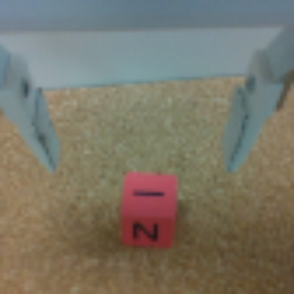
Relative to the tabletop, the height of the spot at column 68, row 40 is 4 cm.
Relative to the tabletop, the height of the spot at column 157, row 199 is 4 cm.
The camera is 23 cm above the tabletop.
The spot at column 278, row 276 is 0 cm above the tabletop.
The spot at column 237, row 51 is 2 cm above the tabletop.
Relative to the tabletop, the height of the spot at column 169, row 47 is 3 cm.
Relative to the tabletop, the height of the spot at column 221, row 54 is 2 cm.
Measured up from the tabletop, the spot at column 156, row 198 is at 4 cm.
